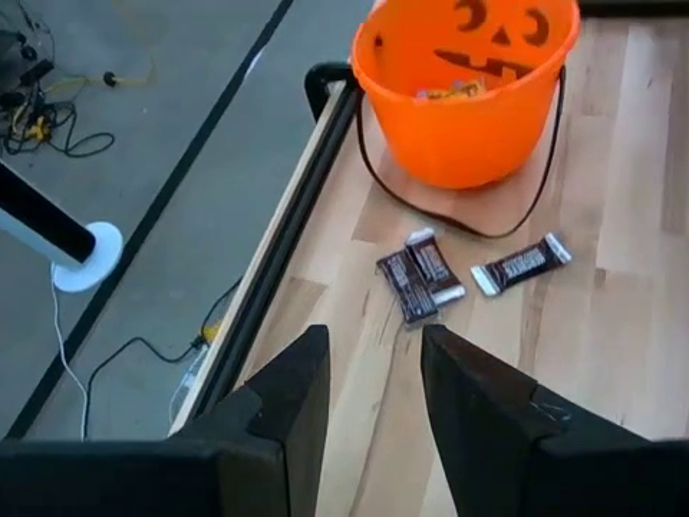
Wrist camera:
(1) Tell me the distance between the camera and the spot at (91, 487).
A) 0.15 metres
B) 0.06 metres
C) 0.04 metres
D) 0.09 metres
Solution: C)
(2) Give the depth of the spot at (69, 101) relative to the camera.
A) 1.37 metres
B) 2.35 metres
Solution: B)
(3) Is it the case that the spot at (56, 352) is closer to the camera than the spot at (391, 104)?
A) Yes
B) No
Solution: B)
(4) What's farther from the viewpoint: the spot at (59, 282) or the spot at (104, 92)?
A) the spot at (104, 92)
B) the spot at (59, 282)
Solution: A)
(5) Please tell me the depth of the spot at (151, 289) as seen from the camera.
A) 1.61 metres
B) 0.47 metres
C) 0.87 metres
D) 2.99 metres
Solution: A)
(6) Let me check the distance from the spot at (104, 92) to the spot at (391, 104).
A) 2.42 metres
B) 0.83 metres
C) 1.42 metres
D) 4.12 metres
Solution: A)
